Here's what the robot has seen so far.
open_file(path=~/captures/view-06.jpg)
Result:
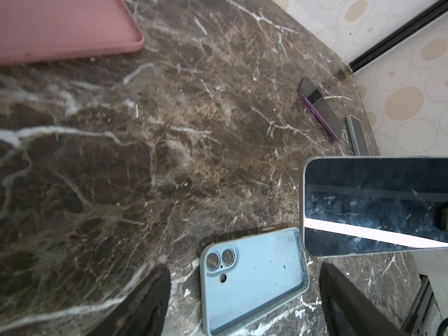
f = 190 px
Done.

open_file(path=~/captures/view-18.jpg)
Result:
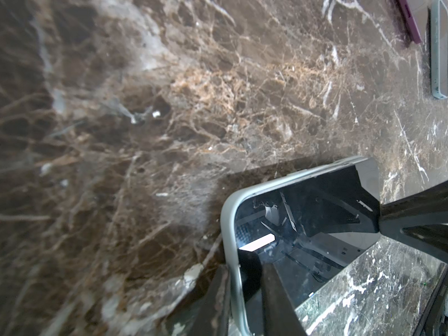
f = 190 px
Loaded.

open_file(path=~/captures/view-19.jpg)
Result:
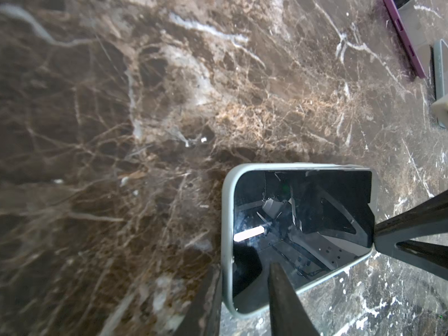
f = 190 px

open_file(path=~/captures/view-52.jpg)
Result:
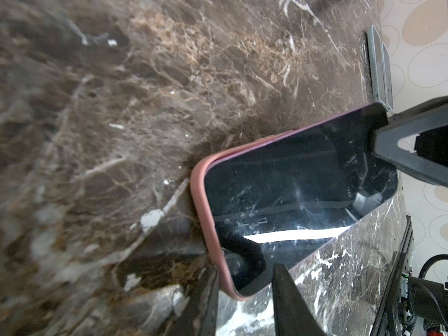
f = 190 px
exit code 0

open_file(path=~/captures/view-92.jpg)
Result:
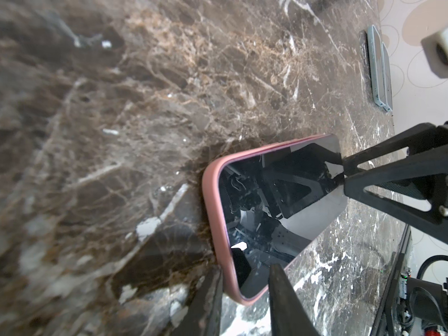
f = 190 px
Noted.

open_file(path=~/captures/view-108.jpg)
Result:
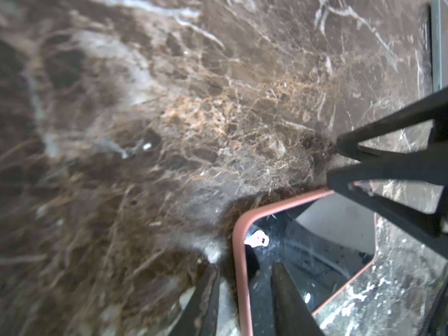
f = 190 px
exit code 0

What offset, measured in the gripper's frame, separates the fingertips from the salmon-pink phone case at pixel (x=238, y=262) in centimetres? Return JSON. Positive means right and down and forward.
{"right_cm": -0.3, "down_cm": -0.2, "forward_cm": 0.6}
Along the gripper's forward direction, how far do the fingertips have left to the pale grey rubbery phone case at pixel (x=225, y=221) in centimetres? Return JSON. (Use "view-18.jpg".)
{"result_cm": 0.9}
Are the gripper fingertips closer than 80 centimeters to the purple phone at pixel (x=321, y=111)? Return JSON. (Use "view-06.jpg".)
{"result": true}
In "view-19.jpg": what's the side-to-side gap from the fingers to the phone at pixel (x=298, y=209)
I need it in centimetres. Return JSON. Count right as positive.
{"right_cm": 3.4}
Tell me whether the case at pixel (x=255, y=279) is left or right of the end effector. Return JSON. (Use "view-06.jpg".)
{"result": "right"}
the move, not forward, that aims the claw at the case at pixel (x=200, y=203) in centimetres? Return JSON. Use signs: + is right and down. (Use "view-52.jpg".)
{"right_cm": -2.0, "down_cm": -3.3}
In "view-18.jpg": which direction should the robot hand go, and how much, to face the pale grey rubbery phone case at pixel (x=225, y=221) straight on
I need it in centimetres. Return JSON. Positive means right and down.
{"right_cm": -0.9, "down_cm": -2.5}
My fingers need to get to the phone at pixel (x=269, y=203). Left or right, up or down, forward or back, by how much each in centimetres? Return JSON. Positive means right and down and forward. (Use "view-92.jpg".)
{"right_cm": 1.6, "down_cm": -1.8, "forward_cm": 3.2}
